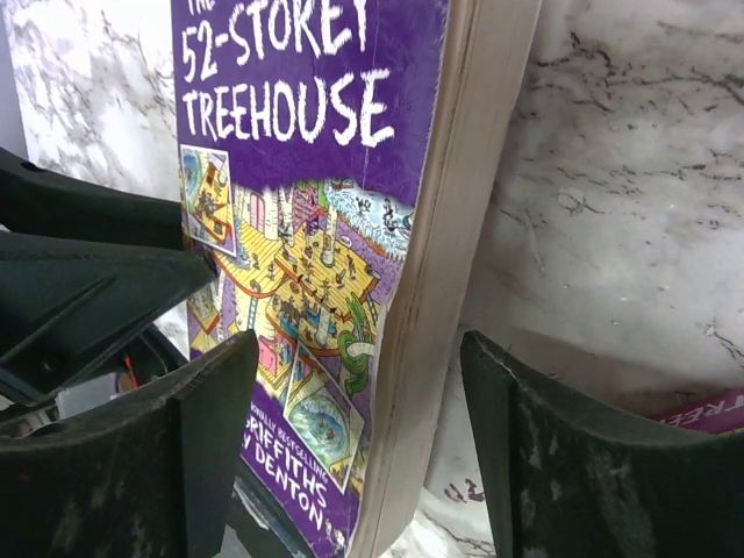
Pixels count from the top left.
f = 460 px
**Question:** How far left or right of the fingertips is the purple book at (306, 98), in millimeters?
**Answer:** Roughly 13 mm to the left.

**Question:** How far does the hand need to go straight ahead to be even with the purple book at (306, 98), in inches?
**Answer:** Roughly 1.6 in.

